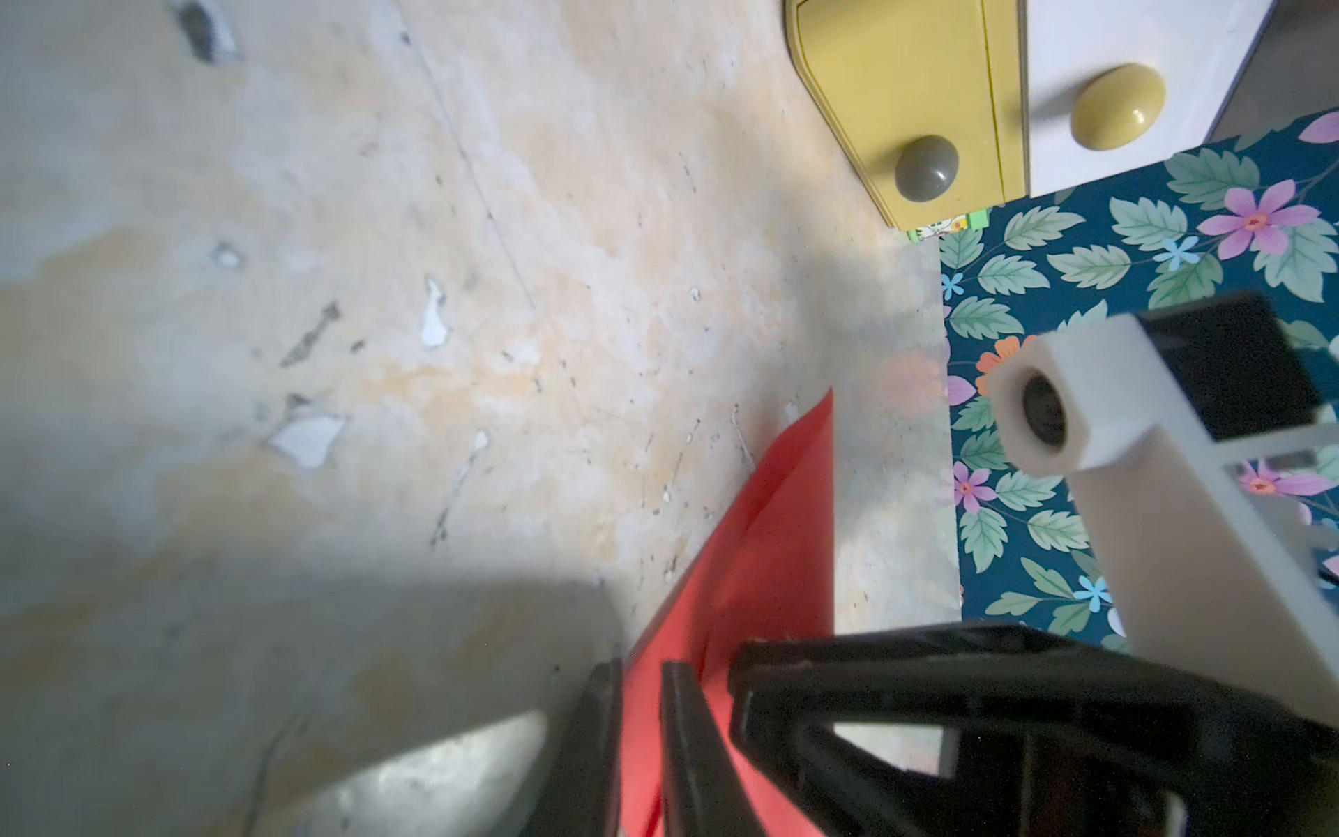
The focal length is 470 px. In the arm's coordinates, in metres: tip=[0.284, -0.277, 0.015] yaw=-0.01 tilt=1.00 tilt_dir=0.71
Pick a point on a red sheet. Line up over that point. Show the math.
Red sheet: at (755, 588)
Where the gripper would land: (631, 675)
Gap right in the image ≈ 0.049 m
Gap up in the image ≈ 0.009 m
Image right, in the arm's axes = (cos(yaw), sin(yaw)) = (cos(-0.01), sin(-0.01)) = (1.000, -0.010)
Image up, in the arm's axes = (-sin(yaw), cos(yaw)) = (0.010, 1.000)
Move = gap right · image right + gap up · image up = 0.049 · (1.000, -0.010) + 0.009 · (0.010, 1.000) = (0.049, 0.009) m
Goal = tip + move = (0.284, -0.277) + (0.049, 0.009) = (0.333, -0.268) m
Distance to move = √(0.049² + 0.009²) = 0.050 m
Lined up already (within 0.02 m)? 0.050 ≥ 0.02, so no
